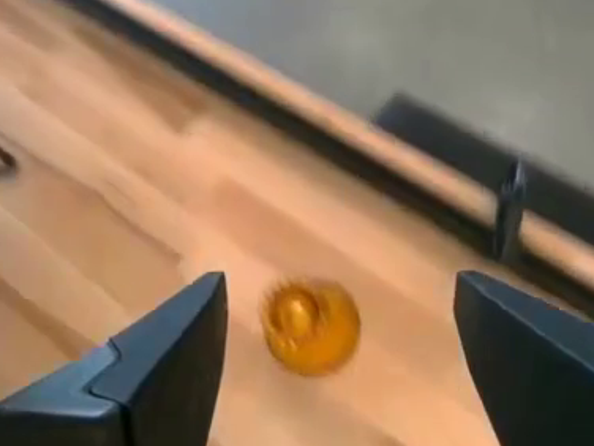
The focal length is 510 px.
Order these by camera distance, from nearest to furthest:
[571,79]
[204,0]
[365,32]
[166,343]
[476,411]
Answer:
1. [166,343]
2. [476,411]
3. [571,79]
4. [365,32]
5. [204,0]

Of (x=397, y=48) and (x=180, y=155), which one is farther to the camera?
(x=397, y=48)

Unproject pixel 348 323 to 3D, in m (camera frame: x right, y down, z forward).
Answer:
(0.035, 0.067, 0.348)

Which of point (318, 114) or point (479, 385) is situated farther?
point (318, 114)

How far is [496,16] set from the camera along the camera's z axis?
1253mm

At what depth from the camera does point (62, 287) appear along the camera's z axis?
16.26 inches

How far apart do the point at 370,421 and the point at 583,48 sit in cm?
118.5

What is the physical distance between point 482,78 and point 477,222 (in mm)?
958

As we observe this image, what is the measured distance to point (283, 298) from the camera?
0.964 feet

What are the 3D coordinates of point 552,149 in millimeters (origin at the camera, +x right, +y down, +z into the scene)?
(569, -164, 1133)

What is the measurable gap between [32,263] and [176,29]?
236 millimetres

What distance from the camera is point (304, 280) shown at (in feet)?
1.262

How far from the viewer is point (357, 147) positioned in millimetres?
394

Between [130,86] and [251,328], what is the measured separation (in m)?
0.244

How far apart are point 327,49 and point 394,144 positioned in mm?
986

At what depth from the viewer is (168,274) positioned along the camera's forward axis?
403mm

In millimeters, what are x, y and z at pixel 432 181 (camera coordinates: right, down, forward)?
(99, -31, 375)

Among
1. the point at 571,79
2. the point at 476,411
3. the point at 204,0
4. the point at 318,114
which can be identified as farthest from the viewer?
the point at 204,0

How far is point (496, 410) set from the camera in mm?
90

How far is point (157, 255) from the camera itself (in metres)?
0.408

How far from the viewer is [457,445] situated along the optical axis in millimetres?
333

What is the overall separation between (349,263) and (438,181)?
8.9 cm

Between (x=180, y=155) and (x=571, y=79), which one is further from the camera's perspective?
(x=571, y=79)
